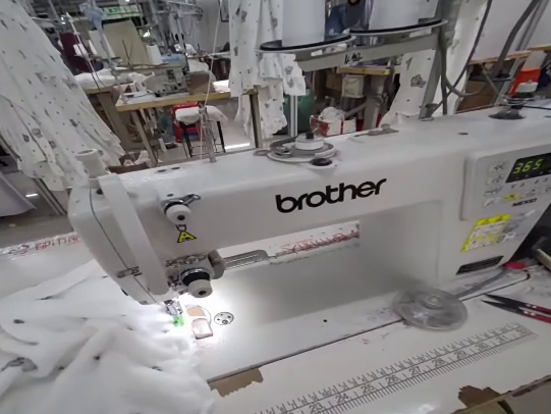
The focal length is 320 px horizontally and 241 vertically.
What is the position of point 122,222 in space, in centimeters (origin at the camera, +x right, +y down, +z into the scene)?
(-8.4, 1.1, 16.8)

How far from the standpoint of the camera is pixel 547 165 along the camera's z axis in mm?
314

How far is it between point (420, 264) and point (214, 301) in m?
0.249

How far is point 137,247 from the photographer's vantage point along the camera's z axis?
173mm

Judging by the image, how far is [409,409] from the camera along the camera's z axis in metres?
0.235

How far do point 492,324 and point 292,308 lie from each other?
0.204m

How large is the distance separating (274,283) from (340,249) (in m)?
0.125

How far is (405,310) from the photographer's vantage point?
1.104 ft

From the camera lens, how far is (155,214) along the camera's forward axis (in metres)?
0.211

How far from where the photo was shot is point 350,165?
0.818ft

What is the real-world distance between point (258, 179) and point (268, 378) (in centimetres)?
23.6

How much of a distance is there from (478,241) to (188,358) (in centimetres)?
34.3

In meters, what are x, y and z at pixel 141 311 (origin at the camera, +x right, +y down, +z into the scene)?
(-0.150, 0.152, 0.321)

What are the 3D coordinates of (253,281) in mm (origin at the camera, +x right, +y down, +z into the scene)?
(-30, 127, 399)

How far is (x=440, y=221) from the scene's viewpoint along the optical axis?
0.321m

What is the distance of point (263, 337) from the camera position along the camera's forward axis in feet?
1.012

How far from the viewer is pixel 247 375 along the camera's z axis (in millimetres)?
266

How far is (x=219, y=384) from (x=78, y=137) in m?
1.835
